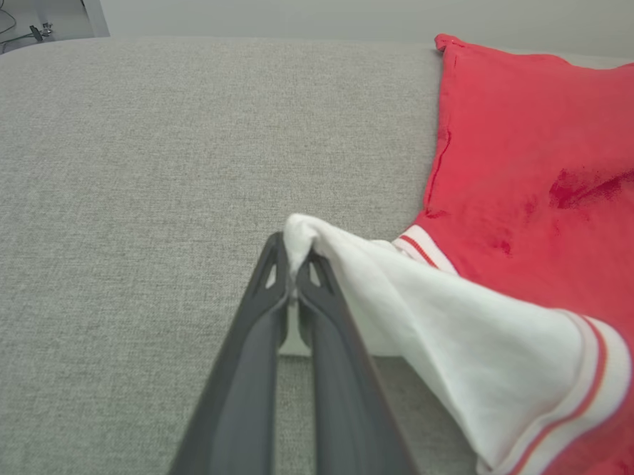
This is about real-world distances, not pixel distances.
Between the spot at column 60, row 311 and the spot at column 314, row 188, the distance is 0.14 metres.
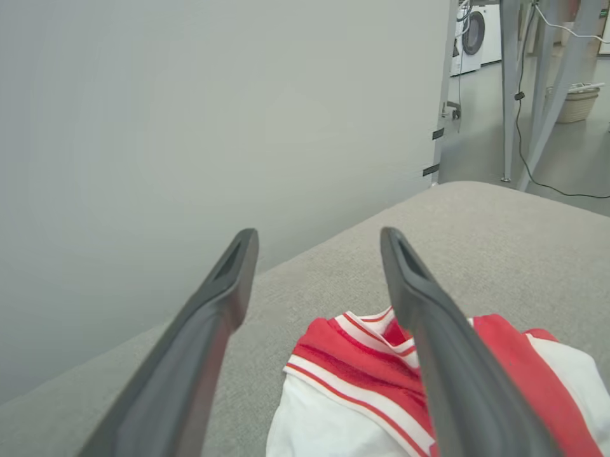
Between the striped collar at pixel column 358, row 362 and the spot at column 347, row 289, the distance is 0.12 metres.
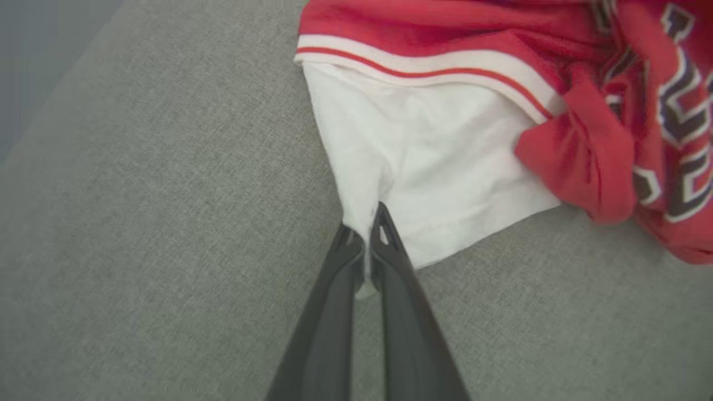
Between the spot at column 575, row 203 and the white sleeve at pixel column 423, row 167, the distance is 0.06 metres.
